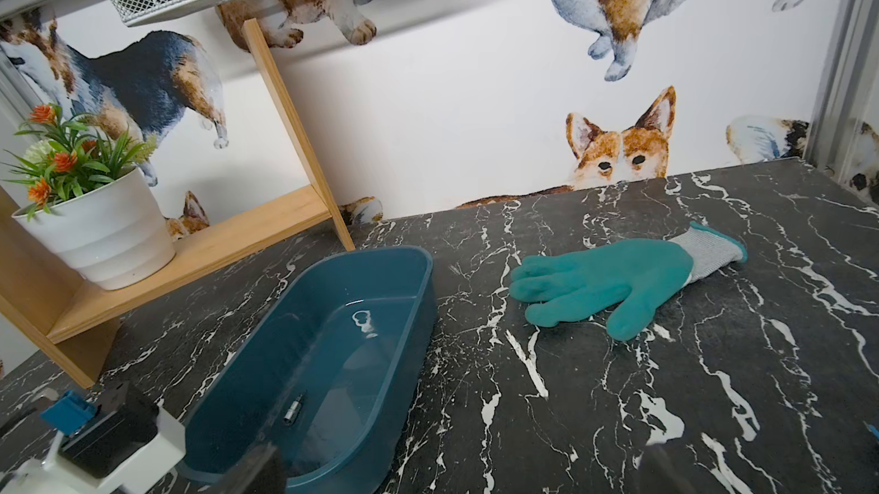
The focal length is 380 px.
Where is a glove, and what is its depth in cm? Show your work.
Location: (610, 286)
Edge pixels: (526, 309), (718, 269)
Size in pixels = √((718 − 526)² + (309 − 269)²) = 196 px
True size ≈ 18.9 cm
Depth = focal length × true size / size in pixels = 380 × 18.9 / 196 = 36.6 cm
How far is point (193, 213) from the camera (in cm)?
76.4
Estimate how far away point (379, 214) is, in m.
0.691
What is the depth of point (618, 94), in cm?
52.6
